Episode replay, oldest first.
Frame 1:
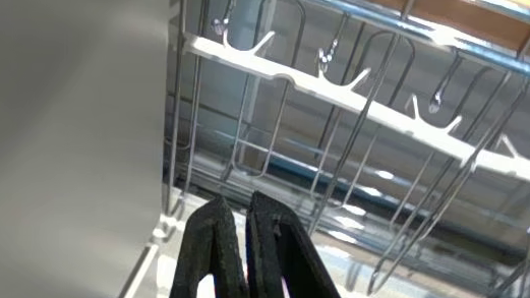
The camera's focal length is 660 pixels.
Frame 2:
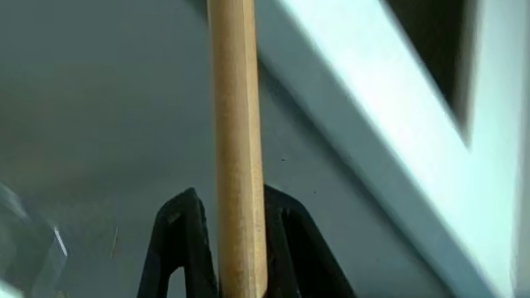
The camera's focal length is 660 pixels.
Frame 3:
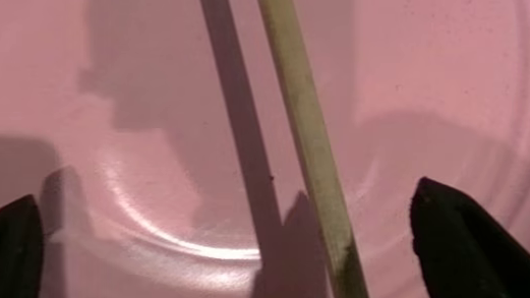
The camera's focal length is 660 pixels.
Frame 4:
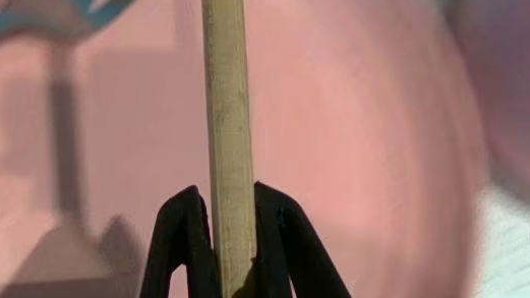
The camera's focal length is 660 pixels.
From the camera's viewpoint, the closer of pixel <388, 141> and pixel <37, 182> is pixel <37, 182>.
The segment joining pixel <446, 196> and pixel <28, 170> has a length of 5.0 inches.
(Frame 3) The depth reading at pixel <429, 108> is 7.5 inches.
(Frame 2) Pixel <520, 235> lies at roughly 29.2 inches from the camera.
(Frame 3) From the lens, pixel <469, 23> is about 7.9 inches away.
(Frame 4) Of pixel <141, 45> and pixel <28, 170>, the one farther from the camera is pixel <141, 45>.
